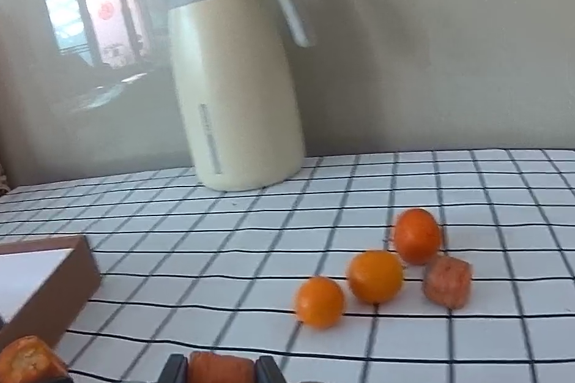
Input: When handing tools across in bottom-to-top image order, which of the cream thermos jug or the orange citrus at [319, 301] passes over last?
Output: The cream thermos jug.
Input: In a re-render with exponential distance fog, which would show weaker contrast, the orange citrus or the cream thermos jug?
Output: The cream thermos jug.
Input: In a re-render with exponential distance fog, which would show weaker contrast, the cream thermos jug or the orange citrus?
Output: The cream thermos jug.
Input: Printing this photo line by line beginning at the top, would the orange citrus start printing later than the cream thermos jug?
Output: Yes.
